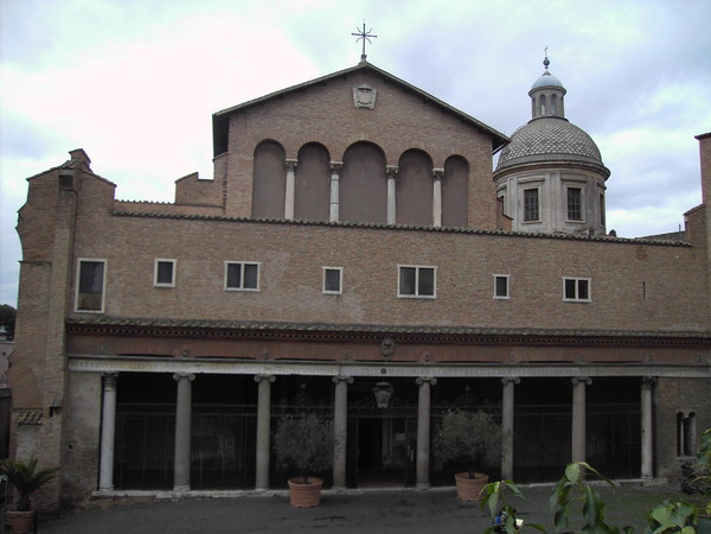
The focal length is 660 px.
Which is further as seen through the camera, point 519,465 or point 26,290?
point 519,465

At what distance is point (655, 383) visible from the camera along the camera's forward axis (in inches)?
850

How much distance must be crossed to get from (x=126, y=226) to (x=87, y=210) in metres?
1.14

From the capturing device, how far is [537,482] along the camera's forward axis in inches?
812

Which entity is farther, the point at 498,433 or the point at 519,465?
the point at 519,465

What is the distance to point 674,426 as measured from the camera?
21656 mm

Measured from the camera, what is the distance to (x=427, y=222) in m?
26.1

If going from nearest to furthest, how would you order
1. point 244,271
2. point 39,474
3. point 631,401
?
point 39,474
point 244,271
point 631,401

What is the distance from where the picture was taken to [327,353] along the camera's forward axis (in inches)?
765

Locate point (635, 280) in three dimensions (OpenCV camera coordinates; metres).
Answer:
(9.27, 0.45, 21.94)

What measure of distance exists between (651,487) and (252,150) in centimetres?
1788

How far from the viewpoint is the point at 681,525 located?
3.66m

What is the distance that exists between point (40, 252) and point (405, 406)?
449 inches

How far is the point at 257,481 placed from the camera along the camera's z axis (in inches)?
744

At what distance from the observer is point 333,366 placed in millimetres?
19297

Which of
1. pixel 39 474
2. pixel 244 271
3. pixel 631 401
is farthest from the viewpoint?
pixel 631 401

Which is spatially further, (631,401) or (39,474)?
(631,401)

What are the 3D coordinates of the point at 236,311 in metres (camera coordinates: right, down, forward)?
(-3.49, 1.30, 19.44)

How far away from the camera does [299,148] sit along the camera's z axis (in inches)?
998

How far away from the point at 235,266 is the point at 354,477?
23.6 feet

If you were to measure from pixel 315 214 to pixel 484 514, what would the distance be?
12.7 m

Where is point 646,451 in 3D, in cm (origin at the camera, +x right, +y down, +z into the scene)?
(935, 592, 2131)

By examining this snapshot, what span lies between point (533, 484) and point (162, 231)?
1349cm
